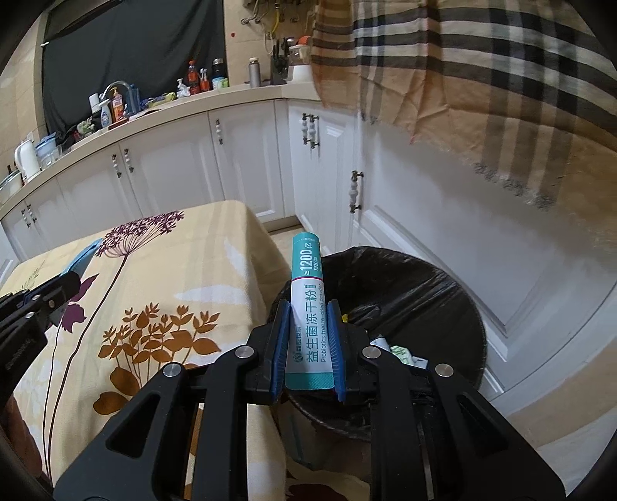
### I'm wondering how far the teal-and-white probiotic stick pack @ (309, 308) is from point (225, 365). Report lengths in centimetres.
5.6 cm

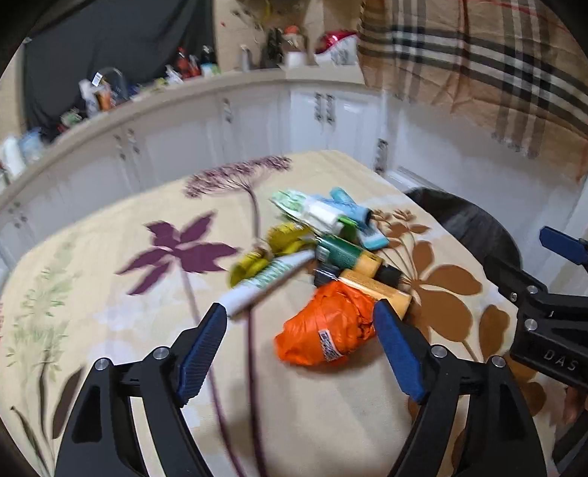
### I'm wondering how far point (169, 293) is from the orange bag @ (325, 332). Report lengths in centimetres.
13.5 cm

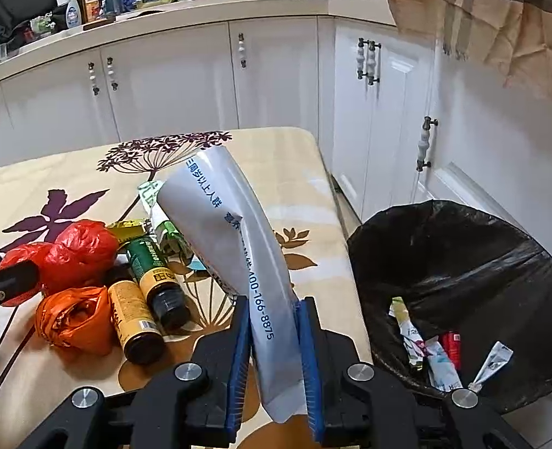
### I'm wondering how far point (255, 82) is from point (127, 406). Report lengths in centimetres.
114.5 cm

